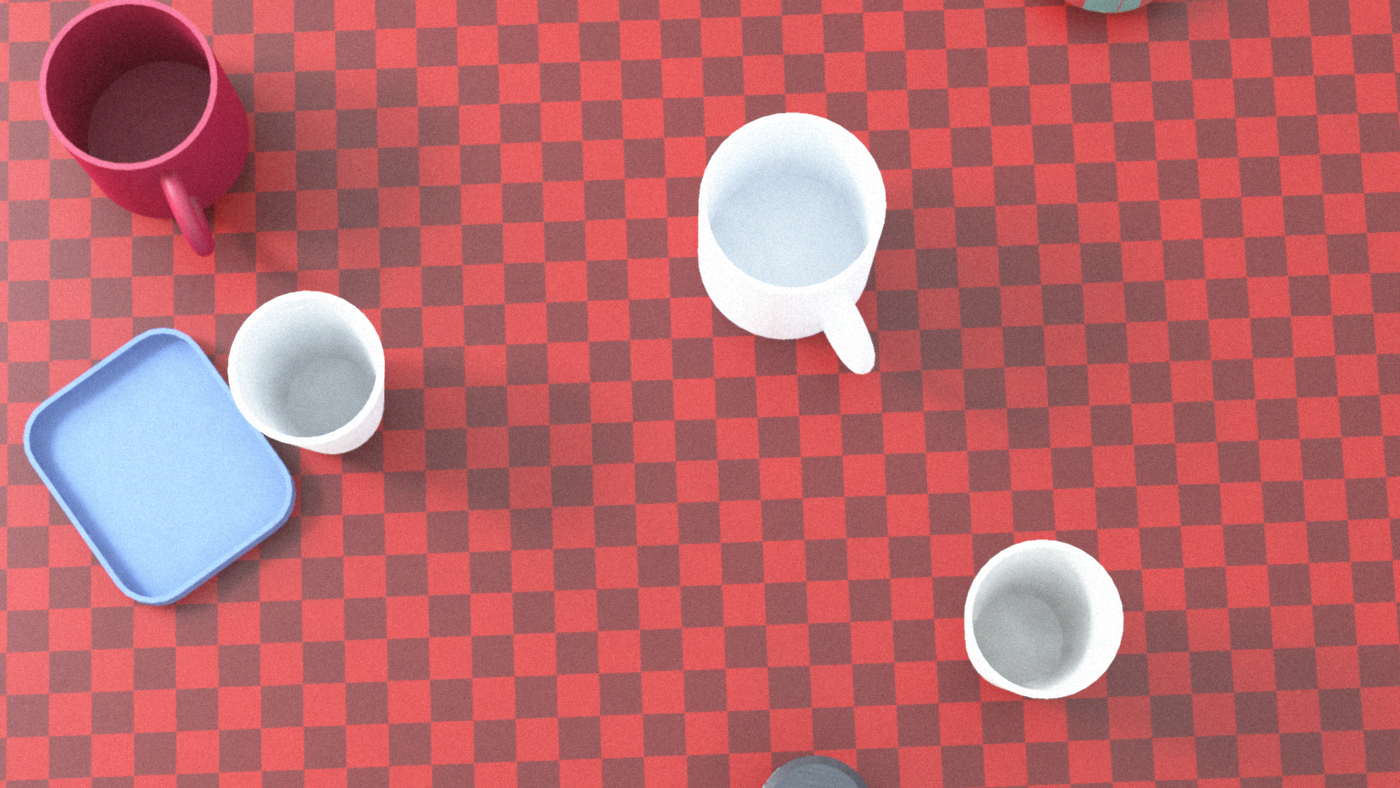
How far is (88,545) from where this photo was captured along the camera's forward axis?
1417 mm

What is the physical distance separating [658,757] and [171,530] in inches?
10.56

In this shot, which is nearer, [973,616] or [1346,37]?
[973,616]

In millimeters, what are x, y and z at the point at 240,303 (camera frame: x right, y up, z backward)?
(-233, 46, -1452)

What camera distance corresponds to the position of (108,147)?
57.55 inches

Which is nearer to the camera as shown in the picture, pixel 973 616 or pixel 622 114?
pixel 973 616

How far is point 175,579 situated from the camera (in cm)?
142.6

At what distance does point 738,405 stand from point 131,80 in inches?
13.92

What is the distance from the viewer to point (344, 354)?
1.434m

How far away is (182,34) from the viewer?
4.615 ft

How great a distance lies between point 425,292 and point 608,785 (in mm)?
265

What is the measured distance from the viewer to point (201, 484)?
56.44 inches

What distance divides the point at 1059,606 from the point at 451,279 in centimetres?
34.7

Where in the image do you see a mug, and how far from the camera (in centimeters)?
(144,109), 146.5 centimeters

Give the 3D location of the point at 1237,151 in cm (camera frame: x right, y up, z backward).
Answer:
(27.6, 12.4, -146.8)

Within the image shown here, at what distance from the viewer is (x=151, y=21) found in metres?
1.401

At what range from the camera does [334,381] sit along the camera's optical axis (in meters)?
1.442
